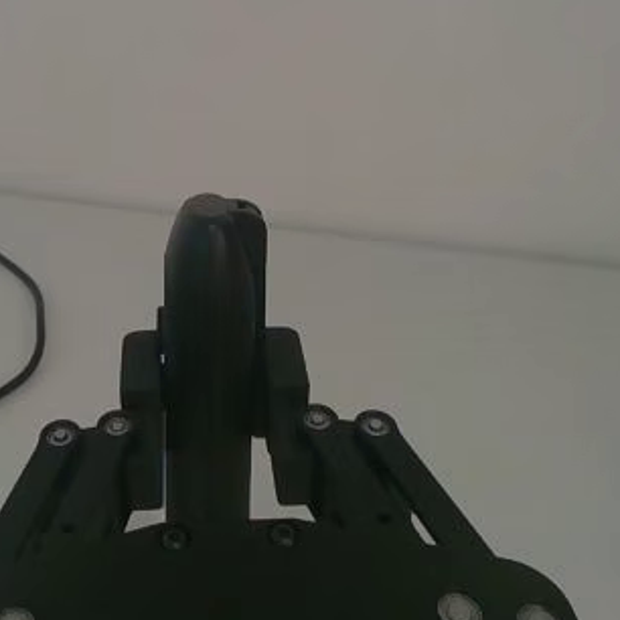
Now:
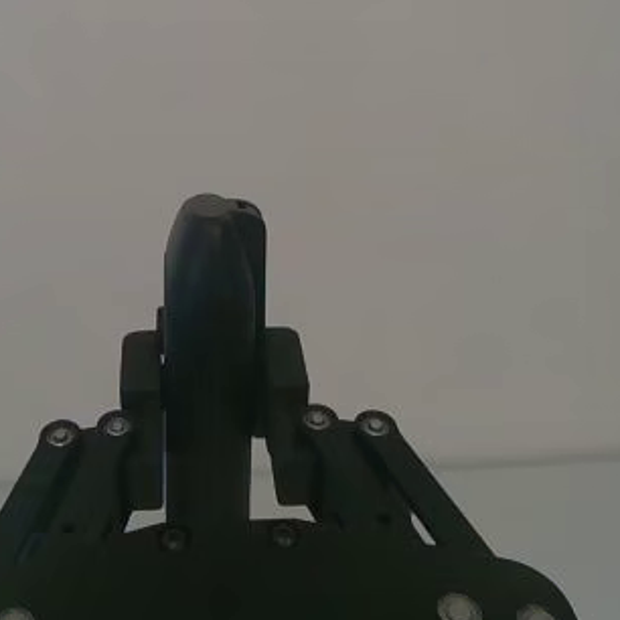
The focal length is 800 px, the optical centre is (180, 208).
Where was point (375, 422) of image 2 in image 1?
on the gripper
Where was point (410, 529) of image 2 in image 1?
on the gripper
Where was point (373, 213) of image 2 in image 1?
out of view
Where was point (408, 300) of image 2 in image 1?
[257, 33]
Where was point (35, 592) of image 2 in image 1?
on the gripper
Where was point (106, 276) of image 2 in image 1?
out of view
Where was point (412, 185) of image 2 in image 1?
out of view
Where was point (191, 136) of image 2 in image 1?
out of view
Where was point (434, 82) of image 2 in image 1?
out of view
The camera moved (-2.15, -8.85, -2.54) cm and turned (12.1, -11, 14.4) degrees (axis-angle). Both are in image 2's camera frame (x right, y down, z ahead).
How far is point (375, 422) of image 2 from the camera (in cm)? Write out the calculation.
In image 1: it moves with the camera, so can't triangulate
Depth by eye ~ 14.6 cm
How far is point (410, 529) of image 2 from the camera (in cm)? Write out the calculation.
In image 1: it moves with the camera, so can't triangulate
Depth by eye ~ 12.2 cm
